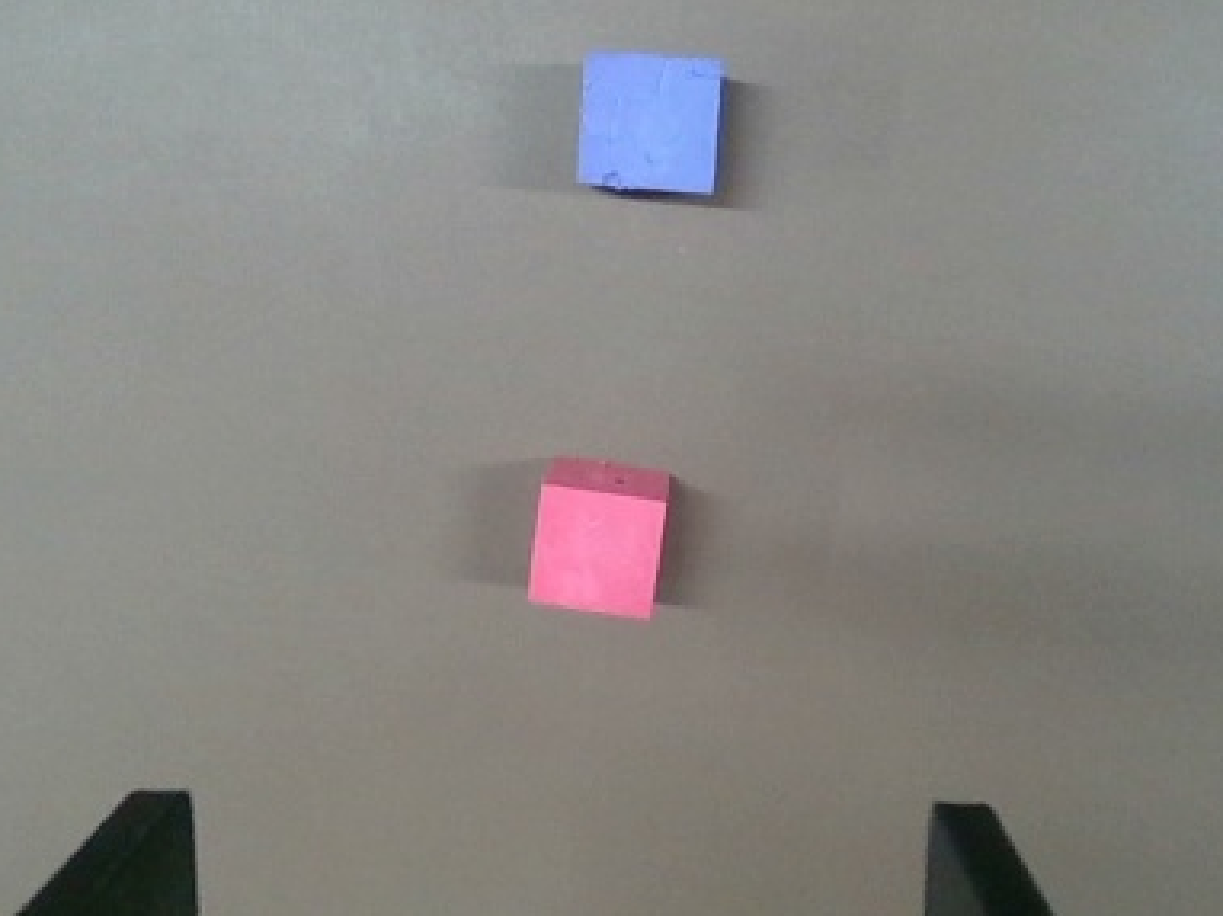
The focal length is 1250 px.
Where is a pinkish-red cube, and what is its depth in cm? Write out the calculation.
Location: (600, 546)
Edges: (588, 609), (610, 467)
Apparent size = sqrt((610 - 588)^2 + (609 - 467)^2) = 144 px
Physical size: about 7.0 cm
Distance = focal length * physical size / apparent size = 1250 * 7.0 / 144 = 60.8 cm
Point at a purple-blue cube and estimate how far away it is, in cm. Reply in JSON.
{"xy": [654, 126], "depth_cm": 55.4}
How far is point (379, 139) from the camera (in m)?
0.619
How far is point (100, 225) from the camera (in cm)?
63.1
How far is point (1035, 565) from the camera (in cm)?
64.1
